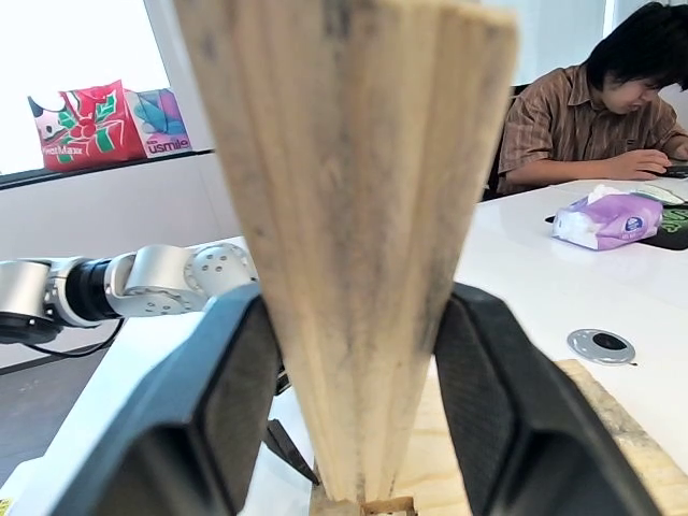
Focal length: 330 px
From the camera, how far is pixel (69, 452)? No need to be exact. 12 in
From the camera, how far is pixel (22, 270)? No need to be exact. 12 in
From the camera, how far is pixel (579, 119)? No need to be exact. 38 in
From the camera, how far is pixel (583, 303)? No need to be exact. 16 in
From the camera, how far is pixel (98, 377)? No need to be exact. 16 in
From the camera, how far is pixel (257, 254)? No need to be exact. 3 in
If I drew a straight line from pixel (69, 452) to pixel (583, 303), how long would it be? No need to be exact. 23 in
